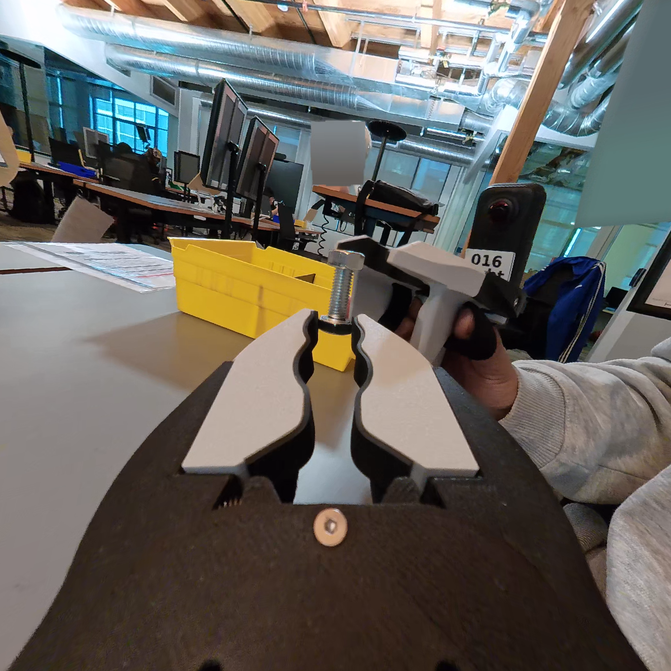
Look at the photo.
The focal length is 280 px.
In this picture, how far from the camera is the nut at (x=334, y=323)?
0.138 m
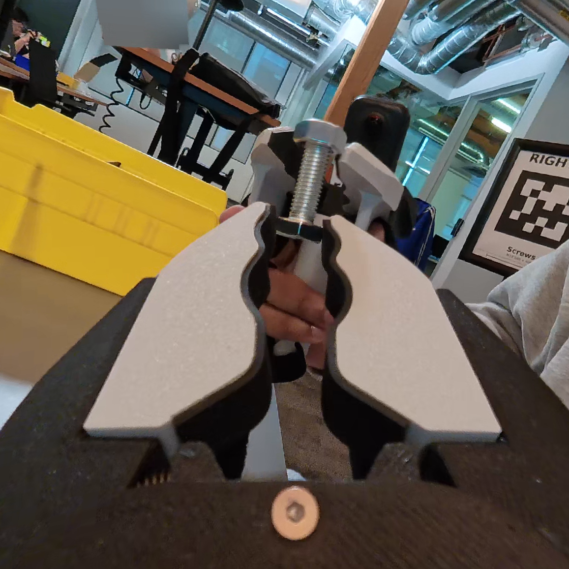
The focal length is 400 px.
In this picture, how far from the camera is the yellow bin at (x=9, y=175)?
0.301 m
